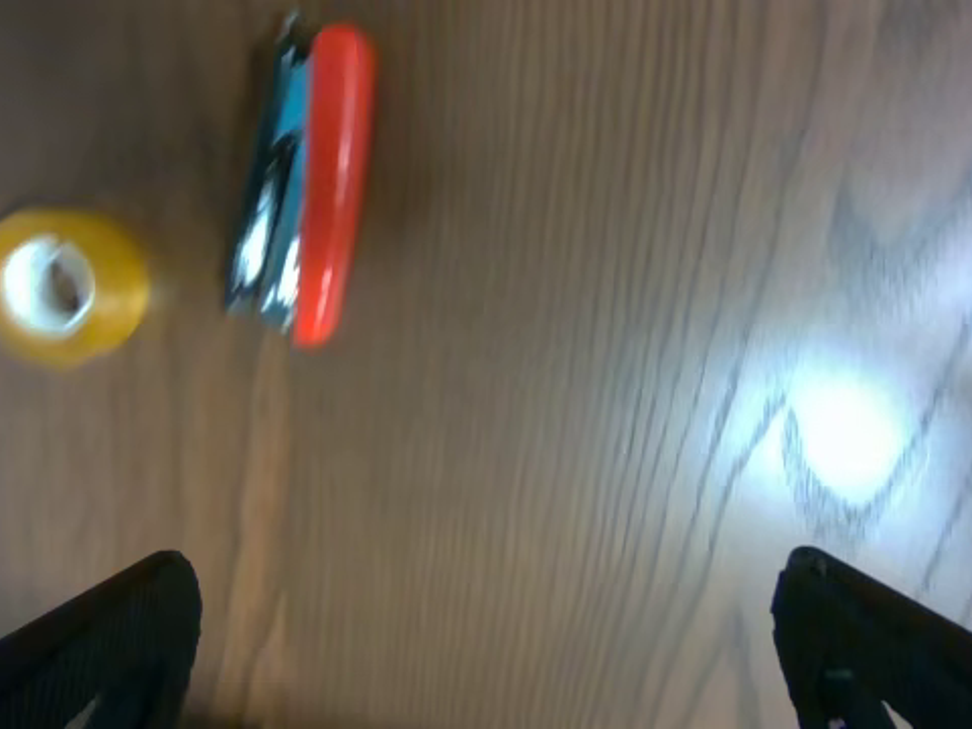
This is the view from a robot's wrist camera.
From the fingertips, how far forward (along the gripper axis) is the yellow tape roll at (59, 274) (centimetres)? approximately 17.1 centimetres
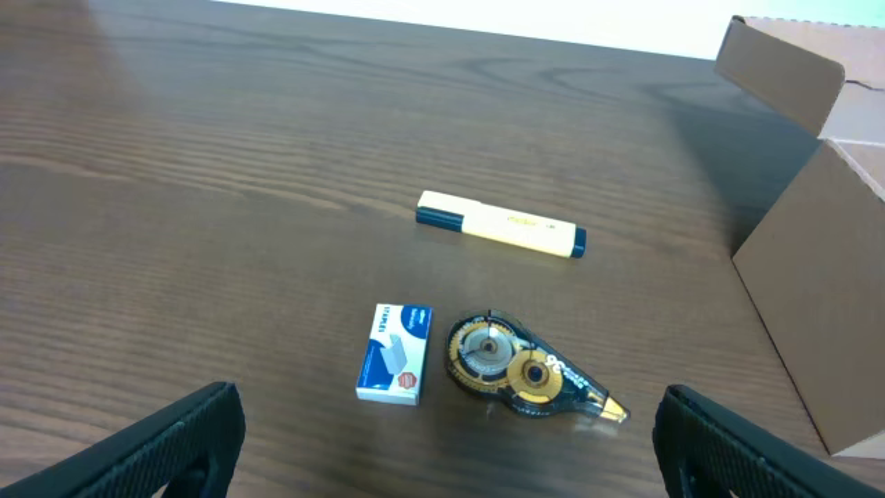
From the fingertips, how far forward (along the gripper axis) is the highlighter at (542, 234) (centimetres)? approximately 20.5 centimetres
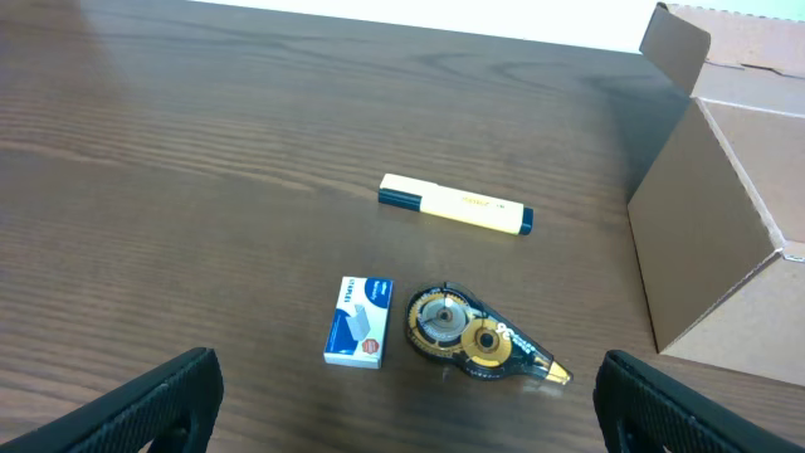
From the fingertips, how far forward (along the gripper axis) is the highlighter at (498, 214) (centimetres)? approximately 20.4 centimetres
